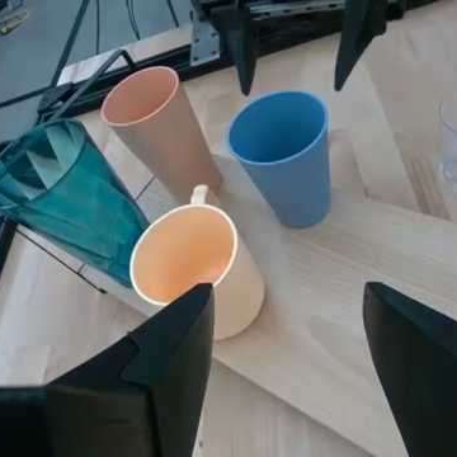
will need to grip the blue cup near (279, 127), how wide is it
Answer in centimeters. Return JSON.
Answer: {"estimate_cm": 7.0}
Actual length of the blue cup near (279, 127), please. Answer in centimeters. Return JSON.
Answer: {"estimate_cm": 11.2}
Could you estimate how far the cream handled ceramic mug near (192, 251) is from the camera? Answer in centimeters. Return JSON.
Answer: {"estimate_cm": 34.4}
